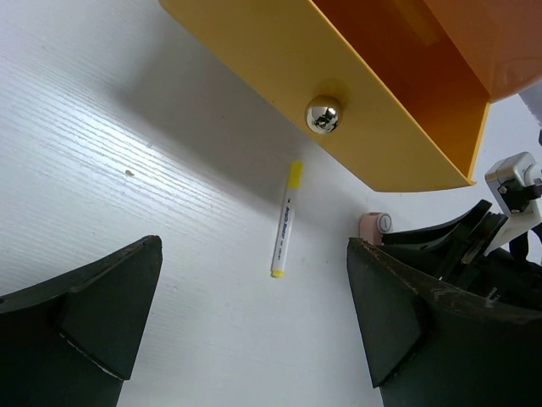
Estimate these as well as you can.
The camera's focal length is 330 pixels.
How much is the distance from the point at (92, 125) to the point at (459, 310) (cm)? Best guess: 27.0 centimetres.
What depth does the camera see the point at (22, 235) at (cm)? About 23.2 centimetres.
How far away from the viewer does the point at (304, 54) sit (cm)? The depth is 17.5 centimetres.
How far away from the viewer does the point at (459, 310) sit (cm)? About 6.8 centimetres.
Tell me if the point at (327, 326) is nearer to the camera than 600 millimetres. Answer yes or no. yes
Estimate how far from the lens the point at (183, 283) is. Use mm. Approximately 294 millimetres.
